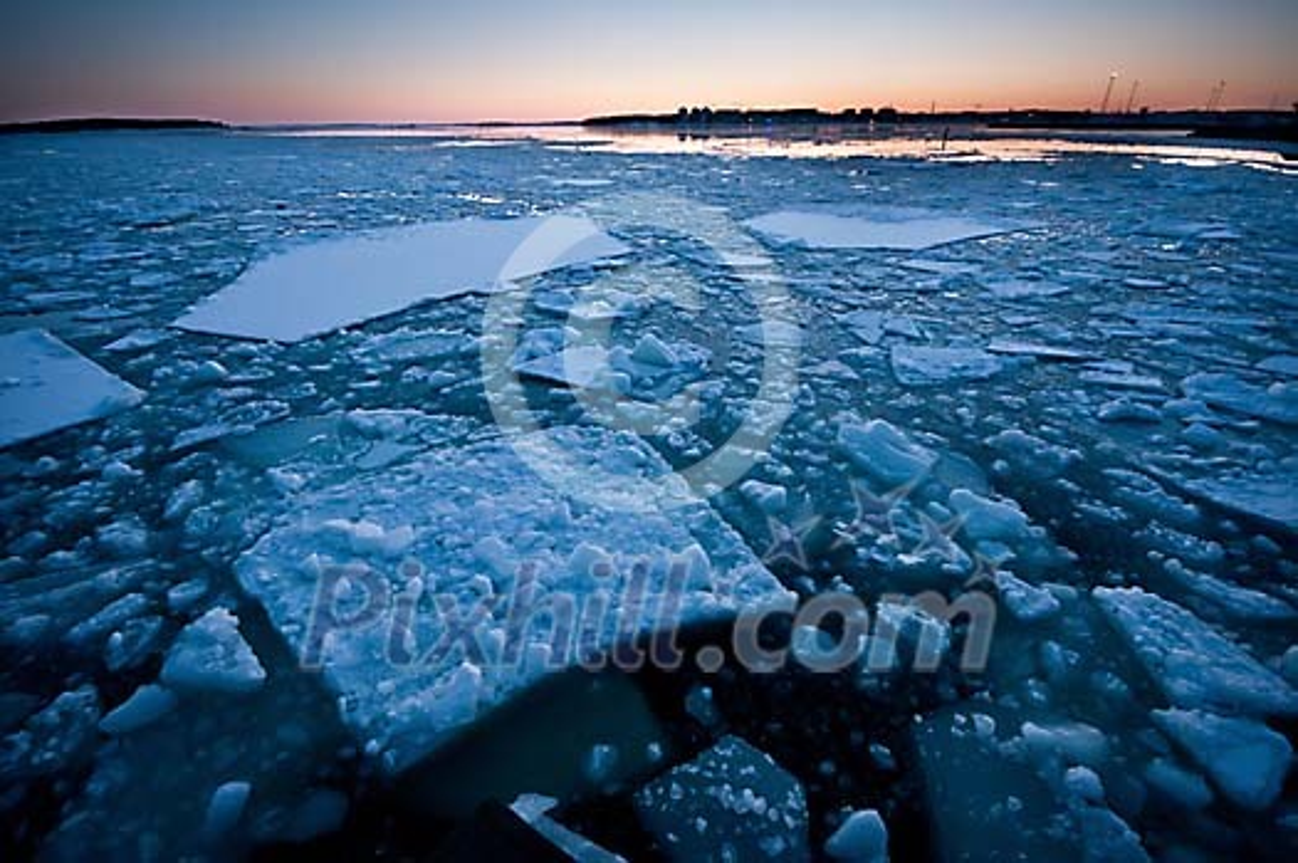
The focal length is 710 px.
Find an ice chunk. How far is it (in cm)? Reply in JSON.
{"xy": [483, 577], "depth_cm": 460.6}
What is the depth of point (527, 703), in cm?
389.2
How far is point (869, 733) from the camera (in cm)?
378.5
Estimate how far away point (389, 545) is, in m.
4.852
